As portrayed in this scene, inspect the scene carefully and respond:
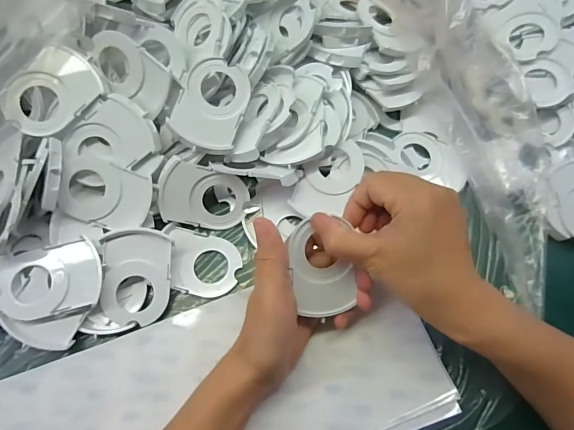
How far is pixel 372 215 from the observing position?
30.2cm

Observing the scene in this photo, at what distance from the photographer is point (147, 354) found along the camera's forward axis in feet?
1.035

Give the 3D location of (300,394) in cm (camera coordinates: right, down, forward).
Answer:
(1.0, 14.0, 30.9)

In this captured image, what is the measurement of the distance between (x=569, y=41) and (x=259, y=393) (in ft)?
1.384

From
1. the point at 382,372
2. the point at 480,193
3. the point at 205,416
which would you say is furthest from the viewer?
the point at 480,193

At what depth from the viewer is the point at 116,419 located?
0.302 meters

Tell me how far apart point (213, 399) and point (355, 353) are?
0.390 feet

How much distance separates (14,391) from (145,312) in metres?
0.110

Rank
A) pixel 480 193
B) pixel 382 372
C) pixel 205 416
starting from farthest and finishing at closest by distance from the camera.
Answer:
pixel 480 193
pixel 382 372
pixel 205 416

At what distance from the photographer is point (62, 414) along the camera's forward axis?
0.303 metres

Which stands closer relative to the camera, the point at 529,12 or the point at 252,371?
the point at 252,371

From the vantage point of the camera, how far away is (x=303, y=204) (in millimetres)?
359

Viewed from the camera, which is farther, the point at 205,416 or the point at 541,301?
the point at 541,301

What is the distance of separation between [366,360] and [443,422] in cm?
7.0

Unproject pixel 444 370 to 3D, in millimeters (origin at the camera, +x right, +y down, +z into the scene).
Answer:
(125, 123, 315)

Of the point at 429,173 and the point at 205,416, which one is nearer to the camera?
the point at 205,416

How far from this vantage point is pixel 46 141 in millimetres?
324

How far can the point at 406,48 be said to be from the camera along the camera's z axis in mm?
393

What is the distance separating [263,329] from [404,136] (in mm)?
239

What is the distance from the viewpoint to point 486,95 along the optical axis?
15.57 inches

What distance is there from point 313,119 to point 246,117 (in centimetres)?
6.3

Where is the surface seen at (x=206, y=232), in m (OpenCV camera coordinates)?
(-0.074, 0.016, 0.364)

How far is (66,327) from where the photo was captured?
0.319 meters
